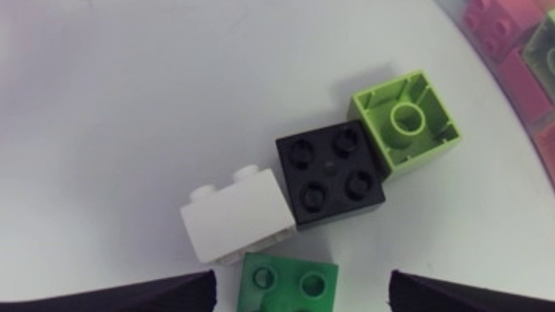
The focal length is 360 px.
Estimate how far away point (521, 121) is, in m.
0.15
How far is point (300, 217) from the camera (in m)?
0.12
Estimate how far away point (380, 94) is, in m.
0.13
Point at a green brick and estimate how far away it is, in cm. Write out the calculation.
Pixel: (287, 286)
Edges: (238, 297), (331, 311)
Apparent span = sqrt((331 - 238)**2 + (311 - 297)**2) = 94 px
Actual span ~ 3.1 cm
Depth = focal length * actual span / apparent span = 360 * 3.1 / 94 = 11.9 cm
